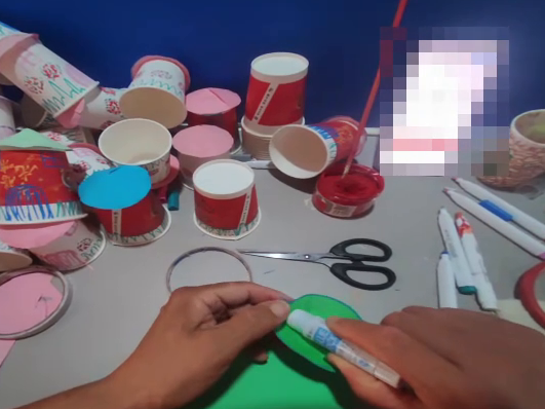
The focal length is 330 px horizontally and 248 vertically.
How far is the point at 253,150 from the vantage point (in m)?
0.41

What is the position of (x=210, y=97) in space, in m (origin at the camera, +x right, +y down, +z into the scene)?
(-0.068, -0.151, 0.354)

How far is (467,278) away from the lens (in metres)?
0.31

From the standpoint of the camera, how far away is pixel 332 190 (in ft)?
1.16

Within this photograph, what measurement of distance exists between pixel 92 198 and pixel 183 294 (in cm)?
13.8

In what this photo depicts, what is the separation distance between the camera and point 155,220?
0.990 ft

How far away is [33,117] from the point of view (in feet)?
1.18

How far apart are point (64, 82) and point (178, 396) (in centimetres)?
35.0

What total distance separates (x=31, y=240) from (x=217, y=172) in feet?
0.56

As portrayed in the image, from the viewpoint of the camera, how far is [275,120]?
0.36 meters

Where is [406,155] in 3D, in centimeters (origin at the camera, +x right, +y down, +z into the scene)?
(14.5, -7.0, 40.0)

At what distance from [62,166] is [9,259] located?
0.453ft

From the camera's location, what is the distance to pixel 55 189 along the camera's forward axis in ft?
0.81

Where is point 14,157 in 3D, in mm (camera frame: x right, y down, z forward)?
(-199, -49, 228)

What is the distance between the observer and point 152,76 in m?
0.32

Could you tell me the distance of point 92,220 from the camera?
29.7 cm
